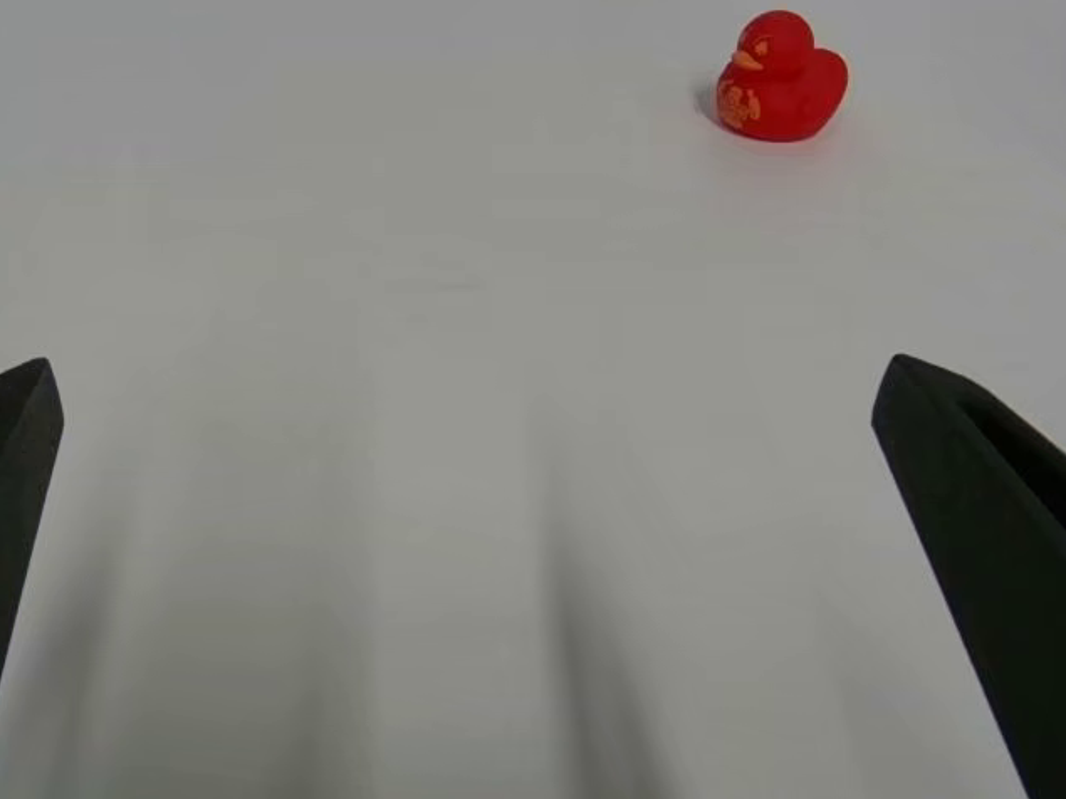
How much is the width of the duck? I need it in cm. 4
